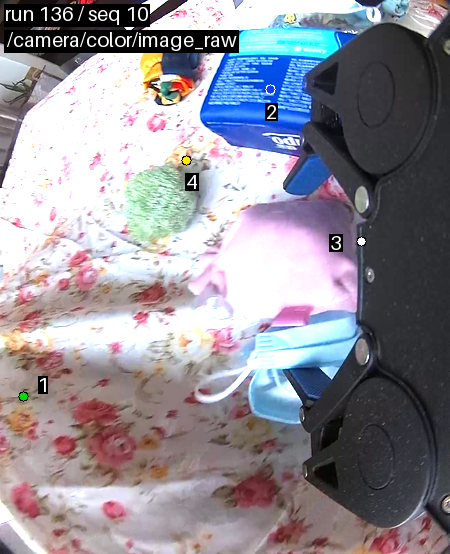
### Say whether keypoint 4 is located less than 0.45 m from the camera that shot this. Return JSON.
{"value": true}

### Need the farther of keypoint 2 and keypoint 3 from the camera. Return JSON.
{"value": "keypoint 2"}

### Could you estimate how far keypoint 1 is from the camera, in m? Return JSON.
{"value_m": 0.122}

